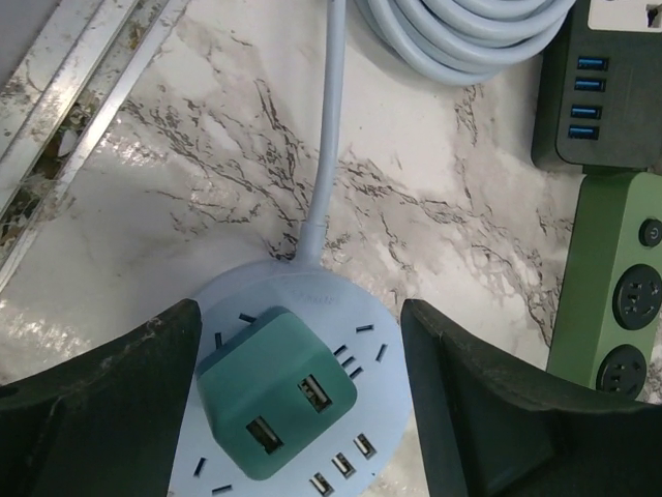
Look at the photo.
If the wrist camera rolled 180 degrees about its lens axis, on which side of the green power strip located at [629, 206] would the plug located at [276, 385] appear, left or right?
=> right
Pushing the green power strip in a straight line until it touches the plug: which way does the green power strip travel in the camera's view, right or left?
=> left
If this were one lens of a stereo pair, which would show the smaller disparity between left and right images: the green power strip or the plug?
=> the green power strip
